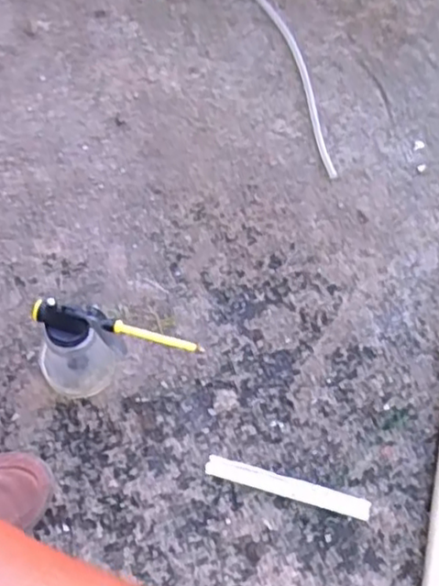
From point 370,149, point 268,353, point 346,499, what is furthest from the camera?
point 370,149

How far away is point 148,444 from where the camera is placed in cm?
73.1

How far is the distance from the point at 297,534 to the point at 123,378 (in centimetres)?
25.3

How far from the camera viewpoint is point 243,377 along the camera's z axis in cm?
75.9

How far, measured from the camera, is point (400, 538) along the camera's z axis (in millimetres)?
682

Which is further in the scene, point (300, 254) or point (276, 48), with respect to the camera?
point (276, 48)

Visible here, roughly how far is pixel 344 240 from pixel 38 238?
371 millimetres

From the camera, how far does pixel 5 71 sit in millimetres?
957

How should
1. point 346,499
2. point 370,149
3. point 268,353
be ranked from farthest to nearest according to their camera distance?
1. point 370,149
2. point 268,353
3. point 346,499

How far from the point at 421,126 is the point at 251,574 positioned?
0.576 metres

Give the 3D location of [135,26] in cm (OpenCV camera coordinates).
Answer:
(-11.5, -36.1, 95.3)

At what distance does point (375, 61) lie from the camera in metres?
0.908

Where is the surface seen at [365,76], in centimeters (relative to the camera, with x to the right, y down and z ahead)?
(18.7, -27.7, 90.3)

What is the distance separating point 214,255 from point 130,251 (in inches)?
4.04

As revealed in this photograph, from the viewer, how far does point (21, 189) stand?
876 mm

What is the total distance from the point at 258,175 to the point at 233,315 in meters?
0.187

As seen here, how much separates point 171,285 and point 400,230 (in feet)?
0.917

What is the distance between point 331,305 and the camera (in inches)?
31.07

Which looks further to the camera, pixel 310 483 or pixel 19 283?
pixel 19 283

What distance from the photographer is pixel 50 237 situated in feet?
2.771

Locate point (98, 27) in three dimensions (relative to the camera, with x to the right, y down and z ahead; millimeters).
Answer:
(-165, -361, 954)

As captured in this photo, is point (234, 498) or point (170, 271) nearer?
point (234, 498)

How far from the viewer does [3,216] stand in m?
0.860
